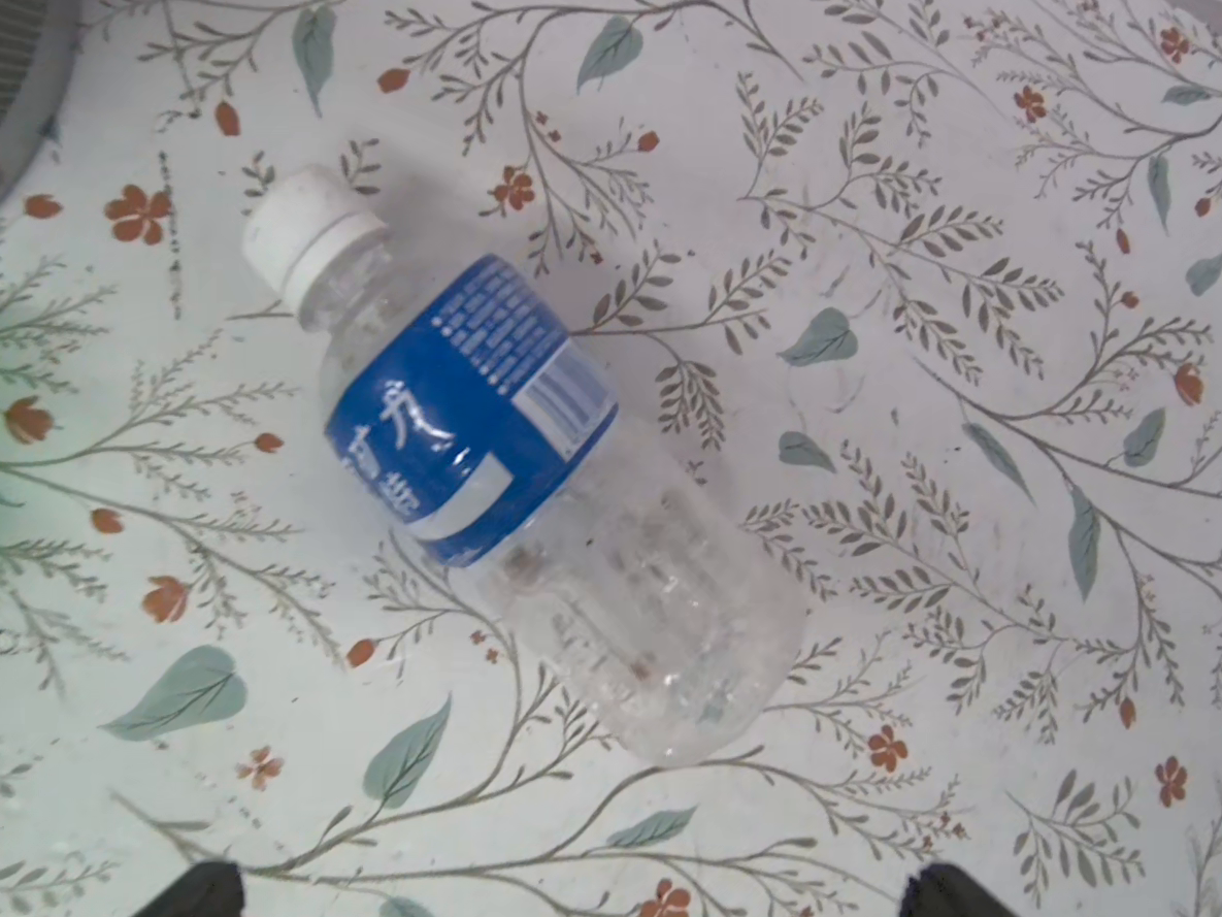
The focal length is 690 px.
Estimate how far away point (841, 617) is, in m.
0.239
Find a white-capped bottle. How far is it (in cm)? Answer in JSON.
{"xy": [479, 429], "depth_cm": 15.0}
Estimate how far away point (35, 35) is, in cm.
17.8
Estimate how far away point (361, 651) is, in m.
0.199
